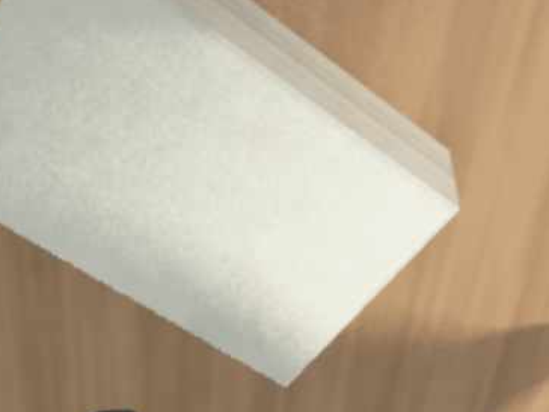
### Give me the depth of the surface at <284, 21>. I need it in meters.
approx. 0.074 m

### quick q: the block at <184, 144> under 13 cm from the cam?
yep

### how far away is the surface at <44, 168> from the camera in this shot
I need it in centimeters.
approx. 6.9 cm

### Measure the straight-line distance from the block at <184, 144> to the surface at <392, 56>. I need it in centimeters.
approx. 2.4 cm

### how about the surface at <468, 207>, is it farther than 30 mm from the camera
yep

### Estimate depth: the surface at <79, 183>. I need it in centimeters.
approx. 6.9 cm

